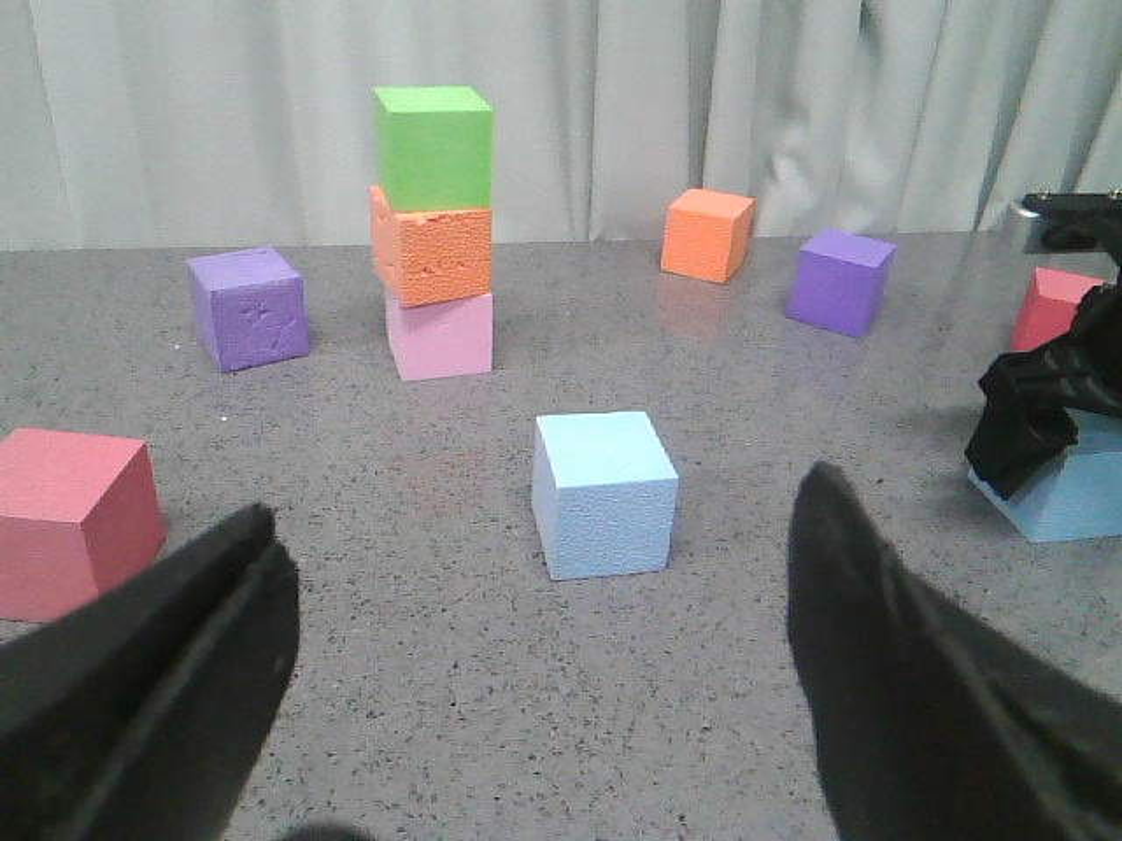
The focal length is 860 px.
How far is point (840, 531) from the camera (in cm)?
9.8
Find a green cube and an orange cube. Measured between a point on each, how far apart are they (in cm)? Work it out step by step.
Green cube: pixel (433, 130), depth ≈ 49.6 cm
Orange cube: pixel (707, 219), depth ≈ 72.5 cm
Difference in the image plane ≈ 19.6 cm
Depth difference = 72.5 − 49.6 = 22.9 cm
Distance = √(difference in the image plane² + depth difference²) = √(19.6² + 22.9²) = 30.1 cm
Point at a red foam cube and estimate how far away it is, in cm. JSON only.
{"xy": [1054, 293], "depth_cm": 62.0}
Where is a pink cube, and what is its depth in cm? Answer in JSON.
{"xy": [439, 340], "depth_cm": 56.8}
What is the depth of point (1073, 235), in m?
0.43
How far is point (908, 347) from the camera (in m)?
0.66
